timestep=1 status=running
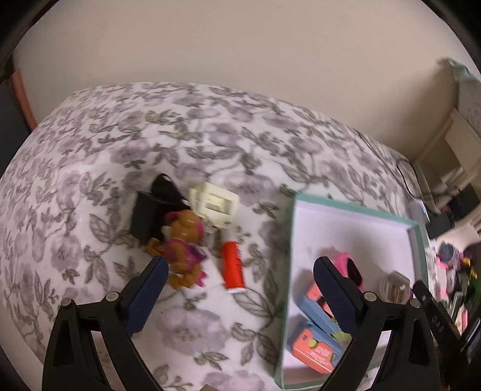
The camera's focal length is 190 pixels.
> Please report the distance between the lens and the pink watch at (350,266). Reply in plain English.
The camera is 0.193 m from the pink watch at (350,266).
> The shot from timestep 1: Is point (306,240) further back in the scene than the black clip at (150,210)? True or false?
true
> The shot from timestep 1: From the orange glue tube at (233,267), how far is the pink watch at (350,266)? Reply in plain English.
Roughly 0.147 m.
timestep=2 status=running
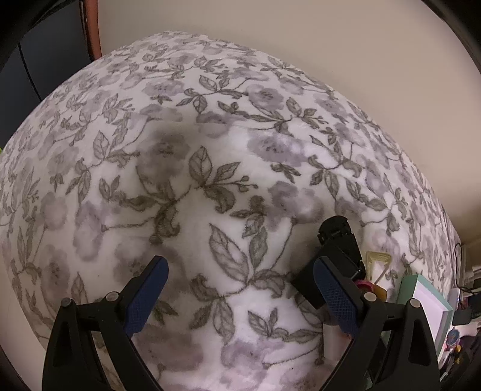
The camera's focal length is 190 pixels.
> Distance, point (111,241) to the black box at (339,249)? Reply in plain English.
My estimate is 0.203 m.
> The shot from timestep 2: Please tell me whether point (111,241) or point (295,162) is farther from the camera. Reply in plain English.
Point (295,162) is further away.
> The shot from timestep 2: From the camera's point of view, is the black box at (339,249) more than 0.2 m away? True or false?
false
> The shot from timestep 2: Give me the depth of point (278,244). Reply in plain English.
0.171 m, roughly.
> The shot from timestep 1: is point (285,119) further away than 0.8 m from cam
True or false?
false
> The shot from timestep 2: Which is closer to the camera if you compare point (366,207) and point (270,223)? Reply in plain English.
point (270,223)
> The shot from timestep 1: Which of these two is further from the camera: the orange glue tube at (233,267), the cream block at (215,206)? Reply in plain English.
The cream block lies farther out.
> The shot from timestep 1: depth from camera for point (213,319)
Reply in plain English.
Approximately 0.167 m.
